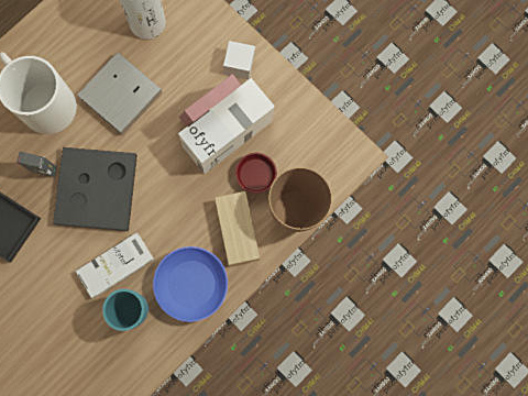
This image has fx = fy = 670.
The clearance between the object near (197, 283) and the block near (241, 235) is 0.7 cm.
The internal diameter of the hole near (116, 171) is 2.6 cm.
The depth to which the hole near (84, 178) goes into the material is 0.8 cm.
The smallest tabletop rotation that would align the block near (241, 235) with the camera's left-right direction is 78°.
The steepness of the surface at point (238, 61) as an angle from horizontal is 0°.
